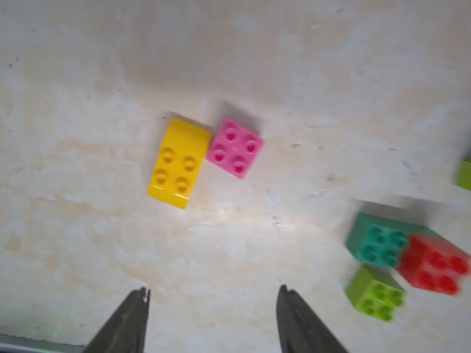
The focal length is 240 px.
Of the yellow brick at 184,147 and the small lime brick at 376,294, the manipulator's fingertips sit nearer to the yellow brick.
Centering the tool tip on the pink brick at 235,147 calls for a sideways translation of 0.8 inches to the right.
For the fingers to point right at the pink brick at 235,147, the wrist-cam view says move up.
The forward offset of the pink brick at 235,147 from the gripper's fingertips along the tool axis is 3.8 inches.
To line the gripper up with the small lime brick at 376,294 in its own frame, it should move 5.4 inches to the right and 3.7 inches down.
